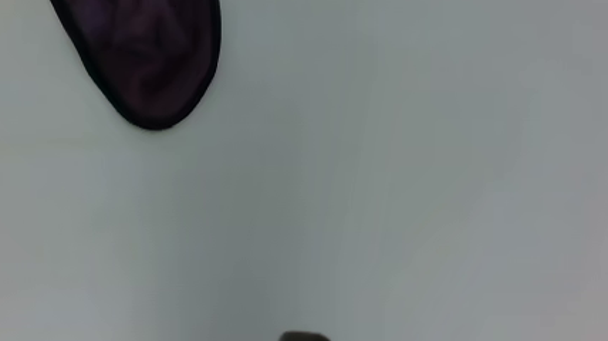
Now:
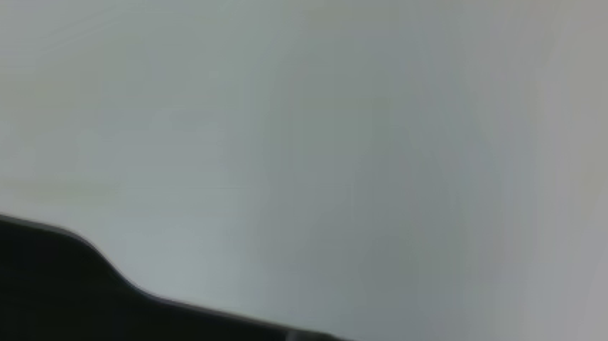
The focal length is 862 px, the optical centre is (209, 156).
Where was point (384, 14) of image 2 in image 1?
[203, 245]
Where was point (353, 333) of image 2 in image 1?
out of view
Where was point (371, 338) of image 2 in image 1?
out of view
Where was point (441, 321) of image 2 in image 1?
out of view
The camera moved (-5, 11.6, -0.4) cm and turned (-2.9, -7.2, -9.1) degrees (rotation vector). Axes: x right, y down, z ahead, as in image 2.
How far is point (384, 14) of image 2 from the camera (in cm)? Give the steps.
Same point in image 1: (203, 245)
Lens distortion: small
With the camera's turn undone = (203, 245) rotated by (2.9, 7.2, 9.1) degrees = (301, 208)
Disparity in y = 208 - 14 = 194 px
Pixels from centre = 208 - 156 = 52 px
Depth = (focal length * move down - pixels from centre * move ahead) / disparity = (862 * 11.6 - 52 * (-0.4)) / 194 = (9999.2 - (-20.8)) / 194 = 10020 / 194 = 51.6 cm
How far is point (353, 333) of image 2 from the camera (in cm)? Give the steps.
Same point in image 1: out of view, so can't triangulate
Depth ≈ 46.4 cm
